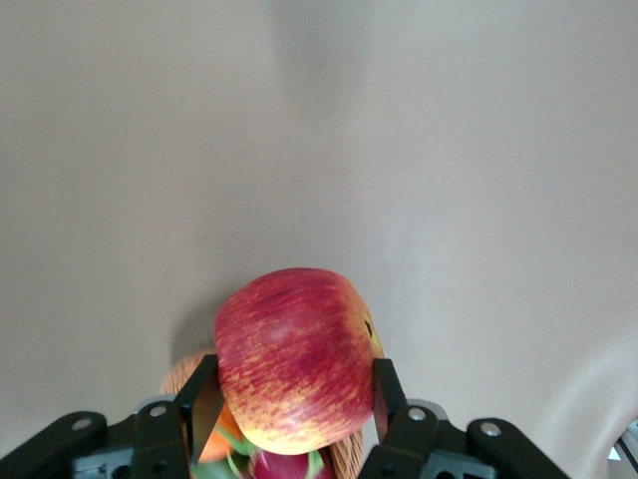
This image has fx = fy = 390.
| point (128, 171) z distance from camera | 16.0 inches |
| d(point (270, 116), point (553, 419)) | 18.9 inches |
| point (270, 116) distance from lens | 14.2 inches |
